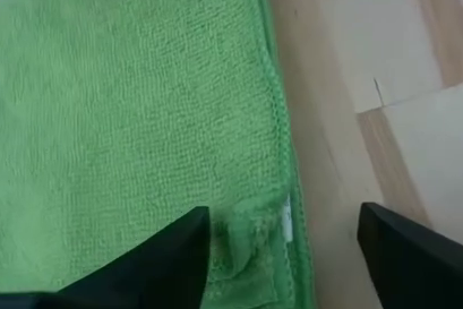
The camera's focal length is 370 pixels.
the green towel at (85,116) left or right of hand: Left
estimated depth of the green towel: 137 millimetres
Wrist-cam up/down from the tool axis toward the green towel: Up
